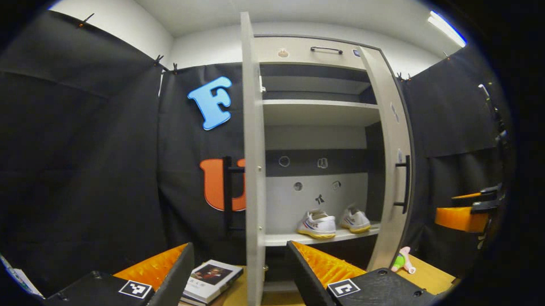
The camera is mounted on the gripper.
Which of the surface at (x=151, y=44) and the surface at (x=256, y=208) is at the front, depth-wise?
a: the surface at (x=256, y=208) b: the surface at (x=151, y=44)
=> a: the surface at (x=256, y=208)
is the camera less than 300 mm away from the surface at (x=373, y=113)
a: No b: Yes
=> a: No
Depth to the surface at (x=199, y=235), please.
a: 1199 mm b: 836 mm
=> b: 836 mm
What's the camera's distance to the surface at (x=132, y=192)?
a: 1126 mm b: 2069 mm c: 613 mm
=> c: 613 mm
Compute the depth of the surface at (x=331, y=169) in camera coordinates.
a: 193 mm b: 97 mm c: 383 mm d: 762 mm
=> d: 762 mm
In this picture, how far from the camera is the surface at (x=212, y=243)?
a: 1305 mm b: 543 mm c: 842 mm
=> c: 842 mm
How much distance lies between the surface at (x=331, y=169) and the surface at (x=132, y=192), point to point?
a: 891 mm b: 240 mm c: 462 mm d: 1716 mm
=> a: 891 mm
